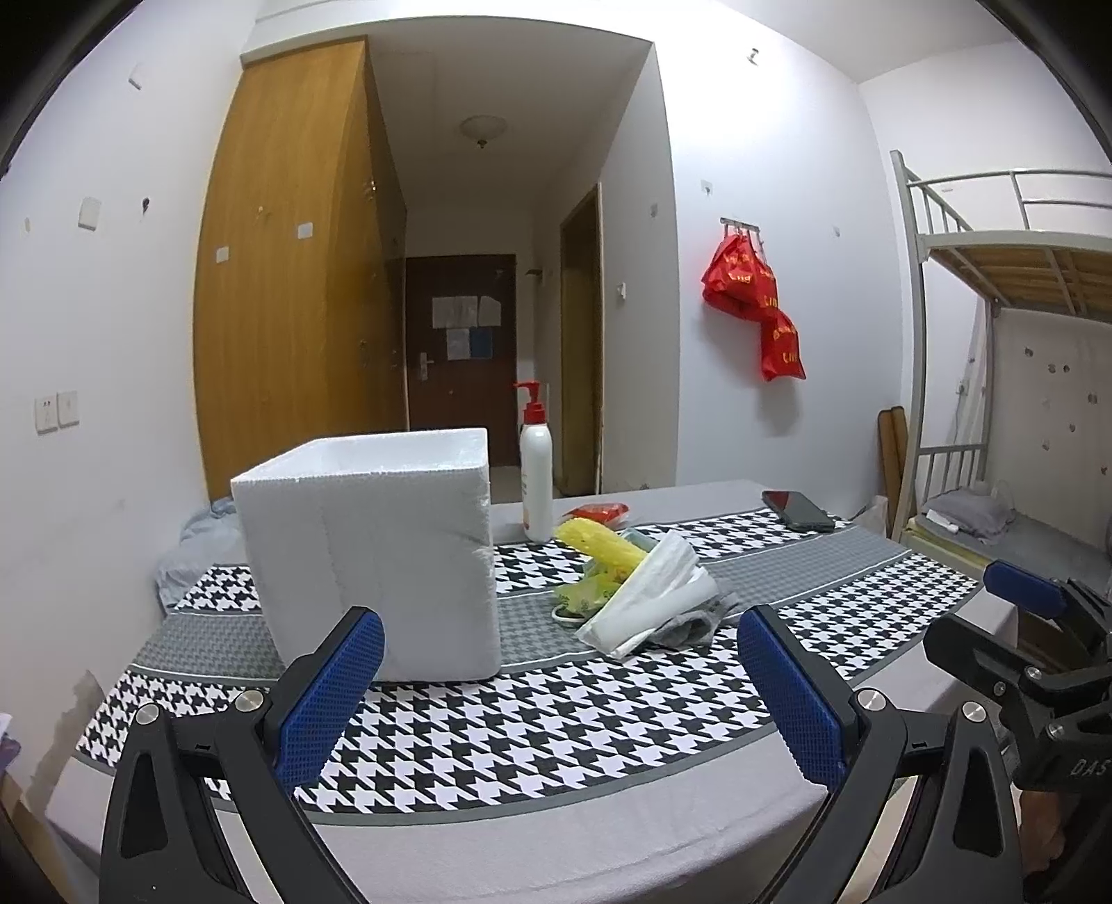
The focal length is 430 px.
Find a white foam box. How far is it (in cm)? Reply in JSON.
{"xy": [369, 557], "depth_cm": 24.8}
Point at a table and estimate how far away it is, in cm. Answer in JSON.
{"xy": [557, 821], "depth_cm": 17.4}
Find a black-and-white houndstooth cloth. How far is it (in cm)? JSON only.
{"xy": [529, 724], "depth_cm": 24.9}
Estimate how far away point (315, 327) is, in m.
1.244
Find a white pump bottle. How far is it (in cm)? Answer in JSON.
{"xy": [537, 480], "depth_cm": 51.7}
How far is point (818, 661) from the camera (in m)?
0.077
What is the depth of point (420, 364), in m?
3.716
